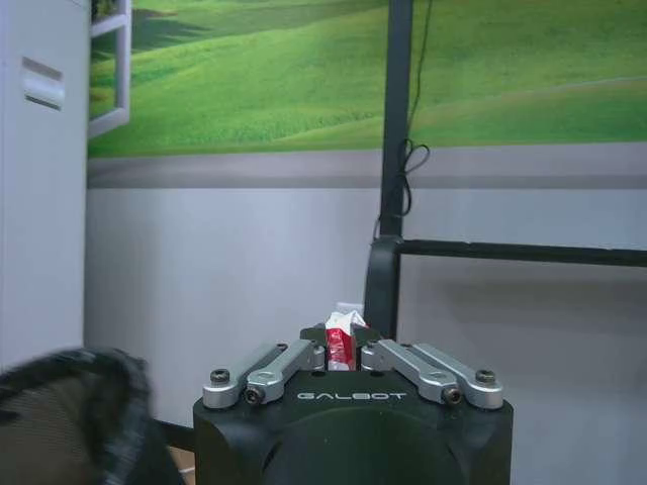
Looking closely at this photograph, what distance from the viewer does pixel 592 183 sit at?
729 millimetres

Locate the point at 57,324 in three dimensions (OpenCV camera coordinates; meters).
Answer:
(-0.506, 0.156, 0.760)

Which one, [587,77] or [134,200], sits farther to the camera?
[134,200]

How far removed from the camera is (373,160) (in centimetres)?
85.8

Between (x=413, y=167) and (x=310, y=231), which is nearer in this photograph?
(x=413, y=167)

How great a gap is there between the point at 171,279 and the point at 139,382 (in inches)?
29.97

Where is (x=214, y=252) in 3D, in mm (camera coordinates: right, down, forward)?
(-259, 19, 992)

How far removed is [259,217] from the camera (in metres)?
0.949

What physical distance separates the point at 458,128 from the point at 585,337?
1.546ft

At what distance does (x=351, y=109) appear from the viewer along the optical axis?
2.855ft

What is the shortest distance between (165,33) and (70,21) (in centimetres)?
30.2

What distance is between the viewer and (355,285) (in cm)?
87.9

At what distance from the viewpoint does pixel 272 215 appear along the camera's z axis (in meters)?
0.938

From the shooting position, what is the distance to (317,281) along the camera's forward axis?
907mm

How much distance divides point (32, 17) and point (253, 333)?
0.753m

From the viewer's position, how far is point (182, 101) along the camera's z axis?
100.8 cm

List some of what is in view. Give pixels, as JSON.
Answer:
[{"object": "red-and-white wrapper", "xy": [341, 341]}]

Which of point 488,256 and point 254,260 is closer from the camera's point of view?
point 488,256
